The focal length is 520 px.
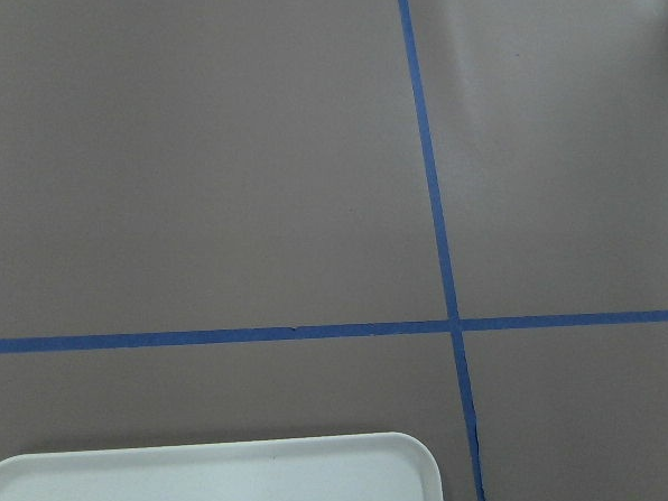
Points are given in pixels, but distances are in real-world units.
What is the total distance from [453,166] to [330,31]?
0.178 m

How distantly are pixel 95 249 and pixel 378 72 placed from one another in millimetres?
300

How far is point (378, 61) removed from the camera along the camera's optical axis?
0.509 m

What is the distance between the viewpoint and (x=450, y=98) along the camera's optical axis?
0.510 m

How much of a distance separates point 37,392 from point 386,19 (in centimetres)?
45.1

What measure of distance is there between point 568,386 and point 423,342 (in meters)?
0.129

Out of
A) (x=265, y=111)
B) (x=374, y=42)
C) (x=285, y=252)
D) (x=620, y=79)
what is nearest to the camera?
(x=285, y=252)

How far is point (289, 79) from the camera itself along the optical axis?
481 mm

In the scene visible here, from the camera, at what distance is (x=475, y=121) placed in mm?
506

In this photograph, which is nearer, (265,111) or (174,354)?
(174,354)

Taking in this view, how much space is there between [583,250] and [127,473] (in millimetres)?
418

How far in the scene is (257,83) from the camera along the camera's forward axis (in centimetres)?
47.3

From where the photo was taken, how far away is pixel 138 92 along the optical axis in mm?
446

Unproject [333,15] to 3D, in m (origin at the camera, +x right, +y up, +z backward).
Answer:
(0.000, 0.232, -0.518)

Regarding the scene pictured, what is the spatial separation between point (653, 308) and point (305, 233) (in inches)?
12.79

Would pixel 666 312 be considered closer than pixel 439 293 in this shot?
No

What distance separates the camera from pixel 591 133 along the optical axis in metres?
0.529

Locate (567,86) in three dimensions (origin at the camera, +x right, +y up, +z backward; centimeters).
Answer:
(24.5, 17.1, -54.6)

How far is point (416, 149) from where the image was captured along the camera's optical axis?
48.1 cm

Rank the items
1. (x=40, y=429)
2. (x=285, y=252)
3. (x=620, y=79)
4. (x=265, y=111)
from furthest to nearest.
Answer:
(x=620, y=79) → (x=265, y=111) → (x=285, y=252) → (x=40, y=429)

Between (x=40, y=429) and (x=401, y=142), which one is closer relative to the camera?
(x=40, y=429)

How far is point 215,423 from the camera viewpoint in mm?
366

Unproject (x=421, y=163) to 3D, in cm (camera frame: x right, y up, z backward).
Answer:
(8.0, 8.0, -47.7)
